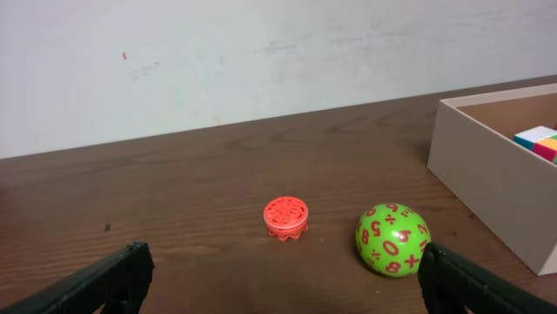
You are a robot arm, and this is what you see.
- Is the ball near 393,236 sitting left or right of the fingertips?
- right
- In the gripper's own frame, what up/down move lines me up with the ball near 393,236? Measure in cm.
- down: 9 cm
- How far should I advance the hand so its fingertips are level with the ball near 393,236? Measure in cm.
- around 11 cm
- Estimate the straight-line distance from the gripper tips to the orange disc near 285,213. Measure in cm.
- around 23 cm
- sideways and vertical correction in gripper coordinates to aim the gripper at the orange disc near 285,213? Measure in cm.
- right: 1 cm, down: 13 cm
